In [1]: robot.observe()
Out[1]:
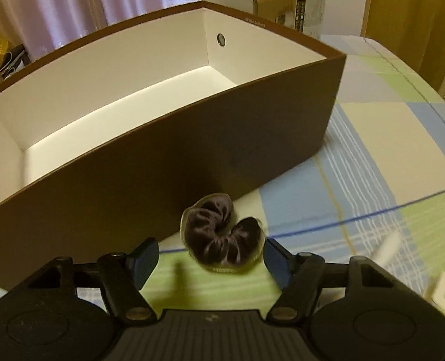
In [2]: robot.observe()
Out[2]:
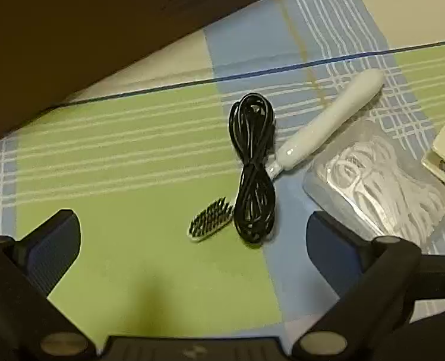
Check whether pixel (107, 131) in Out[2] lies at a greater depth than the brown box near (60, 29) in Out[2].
yes

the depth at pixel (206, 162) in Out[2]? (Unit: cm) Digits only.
28.2

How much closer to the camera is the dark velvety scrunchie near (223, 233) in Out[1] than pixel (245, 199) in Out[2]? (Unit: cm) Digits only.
7.1

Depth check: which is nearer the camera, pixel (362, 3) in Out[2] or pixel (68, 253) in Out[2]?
pixel (68, 253) in Out[2]

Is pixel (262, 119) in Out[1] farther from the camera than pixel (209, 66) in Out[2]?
no

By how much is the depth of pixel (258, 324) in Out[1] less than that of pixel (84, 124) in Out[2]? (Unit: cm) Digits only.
23.7

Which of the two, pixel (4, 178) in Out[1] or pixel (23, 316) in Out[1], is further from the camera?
pixel (4, 178) in Out[1]

